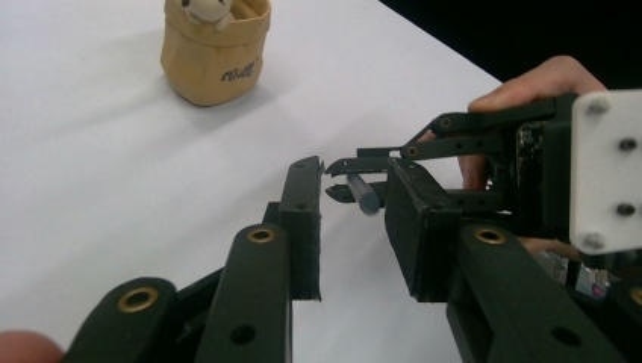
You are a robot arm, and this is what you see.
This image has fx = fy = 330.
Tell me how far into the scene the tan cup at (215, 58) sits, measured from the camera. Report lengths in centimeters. 24.6
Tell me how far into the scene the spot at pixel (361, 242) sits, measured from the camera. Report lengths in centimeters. 25.2
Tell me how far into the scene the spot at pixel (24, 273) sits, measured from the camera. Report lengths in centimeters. 17.7
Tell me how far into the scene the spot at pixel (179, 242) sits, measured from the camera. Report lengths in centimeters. 21.1
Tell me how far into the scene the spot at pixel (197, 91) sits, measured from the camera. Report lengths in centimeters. 26.4
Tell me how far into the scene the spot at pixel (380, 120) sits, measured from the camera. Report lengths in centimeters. 34.3
